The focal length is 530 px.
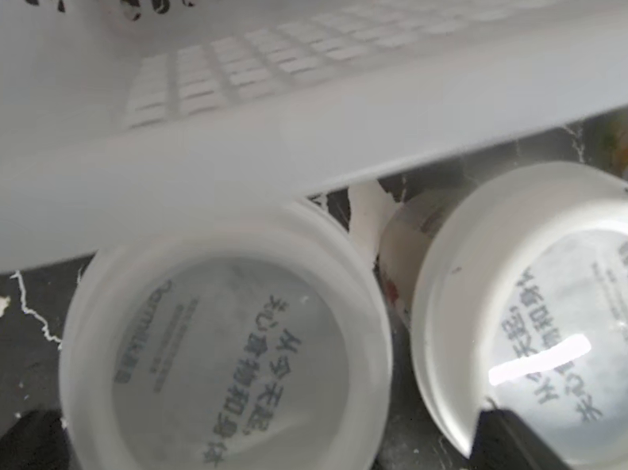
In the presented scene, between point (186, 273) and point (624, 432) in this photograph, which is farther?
point (624, 432)

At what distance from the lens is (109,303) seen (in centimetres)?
10.4

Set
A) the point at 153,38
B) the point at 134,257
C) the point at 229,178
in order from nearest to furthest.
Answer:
1. the point at 229,178
2. the point at 134,257
3. the point at 153,38

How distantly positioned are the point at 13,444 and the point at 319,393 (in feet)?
0.196

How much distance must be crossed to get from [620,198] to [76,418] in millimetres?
119

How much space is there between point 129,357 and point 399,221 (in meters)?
0.098

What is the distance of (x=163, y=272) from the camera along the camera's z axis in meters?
0.105

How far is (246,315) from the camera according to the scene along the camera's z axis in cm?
11.7

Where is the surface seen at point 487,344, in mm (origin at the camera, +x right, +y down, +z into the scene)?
(35, 20, 119)

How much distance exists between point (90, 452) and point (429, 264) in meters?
0.079

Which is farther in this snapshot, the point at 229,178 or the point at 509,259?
the point at 509,259

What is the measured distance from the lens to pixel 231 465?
12.0 centimetres

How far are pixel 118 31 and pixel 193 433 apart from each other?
110mm

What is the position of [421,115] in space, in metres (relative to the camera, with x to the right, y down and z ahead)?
(0.016, -0.017, 0.080)

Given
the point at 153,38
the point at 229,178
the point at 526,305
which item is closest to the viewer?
the point at 229,178

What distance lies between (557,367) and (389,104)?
0.271ft

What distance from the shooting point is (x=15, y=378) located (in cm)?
17.6

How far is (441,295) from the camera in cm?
12.4

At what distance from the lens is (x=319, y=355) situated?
0.401 feet

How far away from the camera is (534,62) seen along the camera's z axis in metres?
0.082

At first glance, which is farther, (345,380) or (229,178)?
(345,380)

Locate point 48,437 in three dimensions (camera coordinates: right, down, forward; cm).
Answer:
(-4.4, 3.1, 9.2)

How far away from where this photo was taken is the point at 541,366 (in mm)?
132
